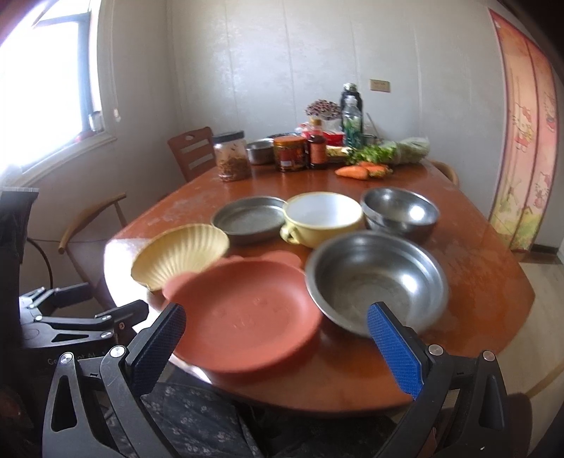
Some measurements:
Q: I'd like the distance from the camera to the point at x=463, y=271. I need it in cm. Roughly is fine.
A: around 22 cm
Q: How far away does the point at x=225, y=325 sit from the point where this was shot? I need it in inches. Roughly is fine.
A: around 8 in
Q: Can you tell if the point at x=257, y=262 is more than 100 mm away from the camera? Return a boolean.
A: true
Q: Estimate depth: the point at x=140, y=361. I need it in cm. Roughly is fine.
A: around 6 cm
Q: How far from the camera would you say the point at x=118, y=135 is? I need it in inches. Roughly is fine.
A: around 35 in
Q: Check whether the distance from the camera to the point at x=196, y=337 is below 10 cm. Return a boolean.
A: false
